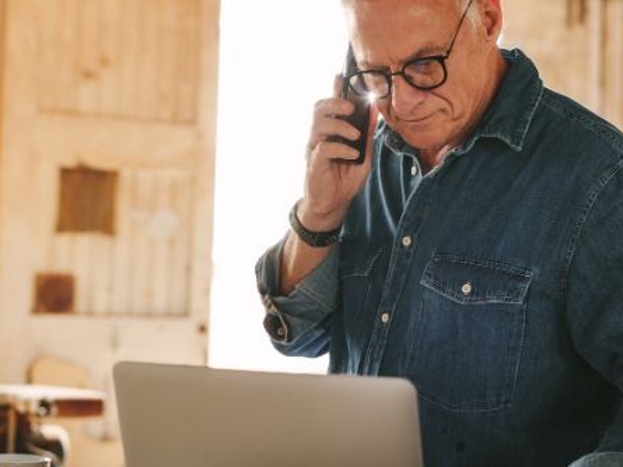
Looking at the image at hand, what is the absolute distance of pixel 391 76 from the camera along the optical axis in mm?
1728

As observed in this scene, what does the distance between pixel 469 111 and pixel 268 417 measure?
680 millimetres

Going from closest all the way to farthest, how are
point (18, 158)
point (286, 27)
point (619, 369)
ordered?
point (619, 369)
point (18, 158)
point (286, 27)

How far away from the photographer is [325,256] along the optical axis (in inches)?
75.6

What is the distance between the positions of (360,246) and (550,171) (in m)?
0.38

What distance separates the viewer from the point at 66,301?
5.59 m

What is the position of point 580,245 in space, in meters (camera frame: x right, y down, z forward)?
(0.37, 0.02, 1.60)

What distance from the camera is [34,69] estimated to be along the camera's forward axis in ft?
18.1

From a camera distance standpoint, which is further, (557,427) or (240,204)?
(240,204)

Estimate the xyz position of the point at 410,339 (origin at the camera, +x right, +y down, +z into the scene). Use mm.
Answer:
(153, 162, 1772)

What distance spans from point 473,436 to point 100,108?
14.0 feet

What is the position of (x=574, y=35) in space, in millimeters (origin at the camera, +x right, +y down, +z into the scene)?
(1605, -1208, 7024)

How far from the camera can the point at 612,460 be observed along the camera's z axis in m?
1.39

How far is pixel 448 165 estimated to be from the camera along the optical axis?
5.95 ft

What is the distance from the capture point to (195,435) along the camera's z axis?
132 cm

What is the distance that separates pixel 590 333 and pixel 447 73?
0.44 metres

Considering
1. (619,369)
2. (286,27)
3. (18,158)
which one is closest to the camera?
(619,369)

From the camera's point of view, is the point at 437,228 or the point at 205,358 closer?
the point at 437,228

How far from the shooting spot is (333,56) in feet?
21.5

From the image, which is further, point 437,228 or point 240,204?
point 240,204

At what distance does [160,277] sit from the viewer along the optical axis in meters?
5.80

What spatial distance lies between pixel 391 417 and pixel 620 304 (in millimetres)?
382

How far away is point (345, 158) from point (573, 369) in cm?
48
